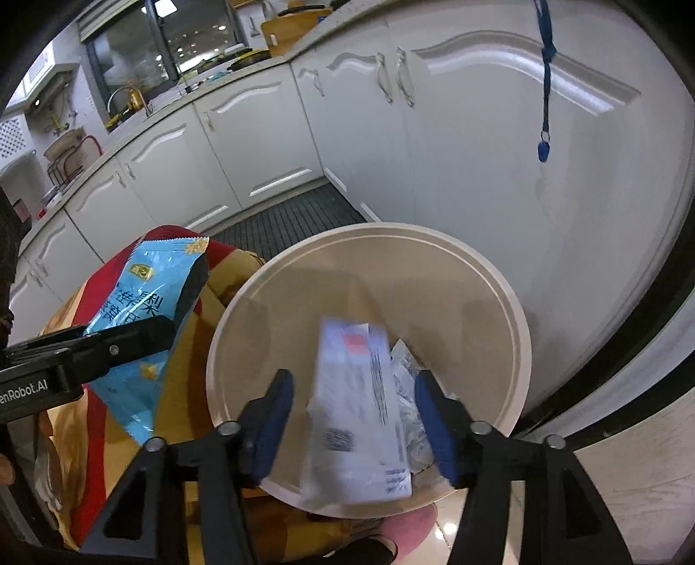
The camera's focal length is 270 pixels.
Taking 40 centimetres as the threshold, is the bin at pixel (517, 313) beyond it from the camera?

no

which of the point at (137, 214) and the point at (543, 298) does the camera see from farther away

the point at (137, 214)

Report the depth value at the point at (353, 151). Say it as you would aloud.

seventy-one centimetres

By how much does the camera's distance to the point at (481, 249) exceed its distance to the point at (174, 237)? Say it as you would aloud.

nine centimetres

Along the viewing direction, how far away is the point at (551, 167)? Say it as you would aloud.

eighteen centimetres

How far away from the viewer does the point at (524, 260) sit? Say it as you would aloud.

twenty-nine centimetres

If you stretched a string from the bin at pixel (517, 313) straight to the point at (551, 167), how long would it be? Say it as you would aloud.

sixteen centimetres

